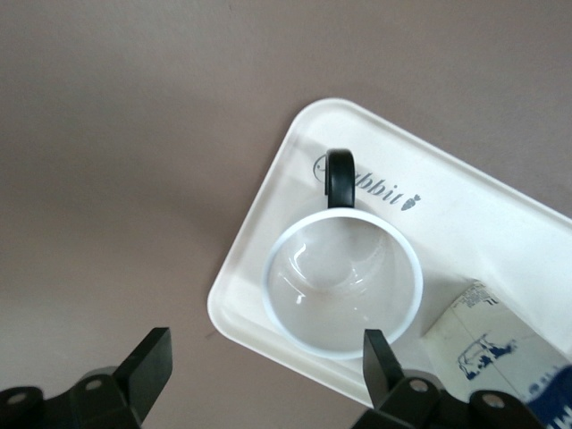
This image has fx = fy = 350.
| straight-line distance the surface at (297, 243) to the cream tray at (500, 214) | 162 millimeters. |
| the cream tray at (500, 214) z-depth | 270 millimeters. |
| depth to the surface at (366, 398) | 311 millimeters. |
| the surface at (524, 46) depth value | 246 millimeters. |
